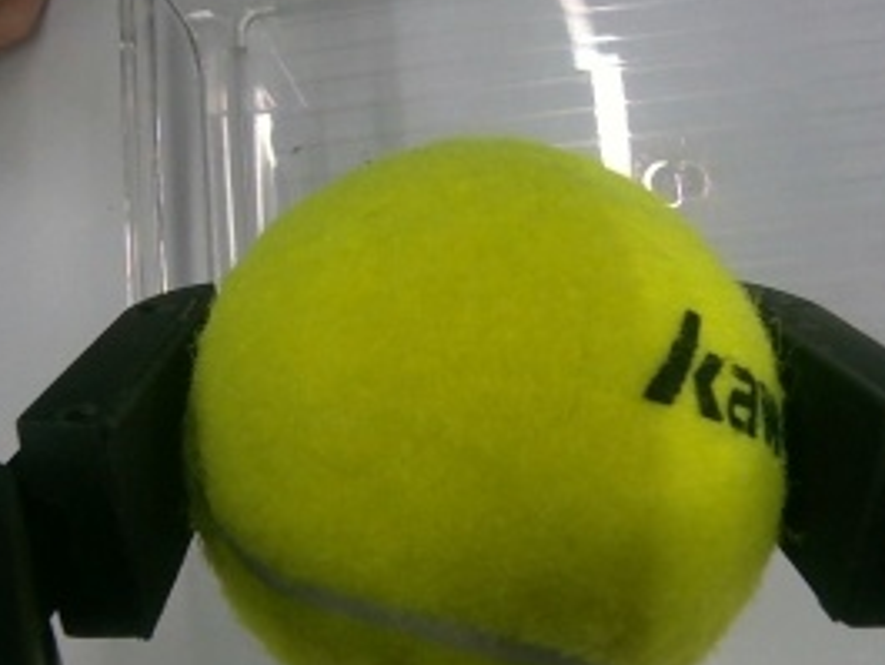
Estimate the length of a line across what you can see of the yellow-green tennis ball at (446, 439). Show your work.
True size ≈ 6.2 cm
Edge pixels: (192, 439), (779, 439)
Size in the image = 779 - 192 = 587 px
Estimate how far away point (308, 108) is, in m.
0.226
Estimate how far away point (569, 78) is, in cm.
22.0
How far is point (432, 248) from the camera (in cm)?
7.2
